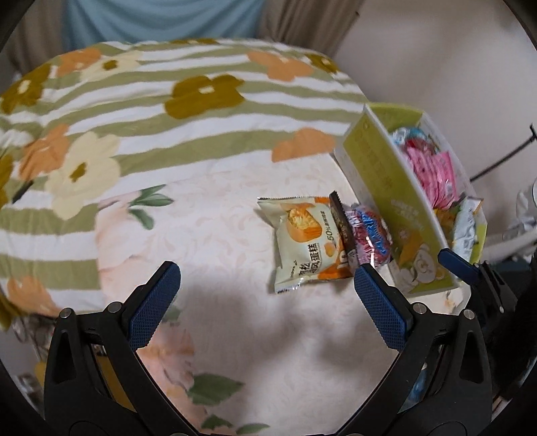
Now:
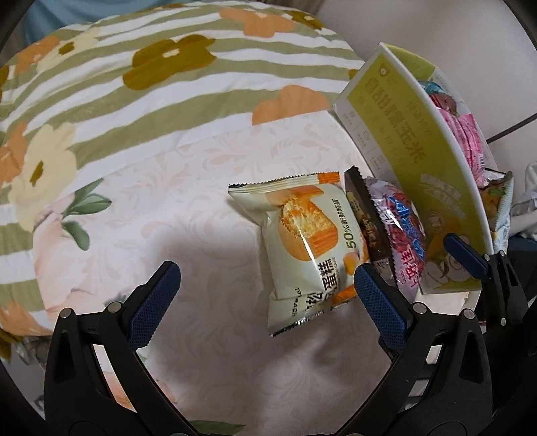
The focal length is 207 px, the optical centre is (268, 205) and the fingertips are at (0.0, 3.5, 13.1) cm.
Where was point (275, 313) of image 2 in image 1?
[280, 276]
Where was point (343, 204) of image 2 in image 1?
[327, 214]
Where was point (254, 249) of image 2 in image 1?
[269, 242]
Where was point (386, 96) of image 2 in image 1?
[367, 144]
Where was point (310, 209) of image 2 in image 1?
[305, 214]
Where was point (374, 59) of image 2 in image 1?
[361, 118]
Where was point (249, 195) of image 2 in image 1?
[270, 204]
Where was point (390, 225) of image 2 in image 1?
[356, 227]
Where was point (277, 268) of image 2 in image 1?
[283, 249]
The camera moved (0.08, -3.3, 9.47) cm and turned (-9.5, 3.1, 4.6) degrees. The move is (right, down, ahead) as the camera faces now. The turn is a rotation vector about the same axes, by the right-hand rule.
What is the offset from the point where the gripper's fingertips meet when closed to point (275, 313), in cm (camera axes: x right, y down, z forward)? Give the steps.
Same point in image 1: (280, 276)
Lens distortion: too large to triangulate
Depth ≈ 12.4 cm
Right of the camera ≈ 0.4 cm
Down from the camera ≈ 7.2 cm
From the fingertips = (right, down, depth) - fingertips = (0.4, 7.2, 12.4) - (0.0, 3.5, 13.1) = (0.4, 3.7, -0.7) cm
Would closing now pinch that exact spot? no
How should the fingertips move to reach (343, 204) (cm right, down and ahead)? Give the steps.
Same point in image 1: (327, 214)
Lens distortion: small
With the camera's turn undone = (327, 214) rotated by (9.5, -3.1, -4.6) degrees = (315, 175)
Parallax in y = 175 - 204 = -29 px
Pixels from centre = 175 - 205 = -30 px
Depth = (focal length × move down - pixels from centre × move ahead) / parallax = (207 × (-3.3) - (-30) × 9.47) / (-29) = (-683.1 - (-284.1)) / (-29) = -399 / (-29) = 13.8 cm
Right of the camera ≈ 5.3 cm
Down from the camera ≈ 0.0 cm
From the fingertips = (right, down, depth) - fingertips = (5.3, 0.0, 13.8) - (0.0, 3.5, 13.1) = (5.3, -3.5, 0.7) cm
Would closing now pinch that exact spot? no
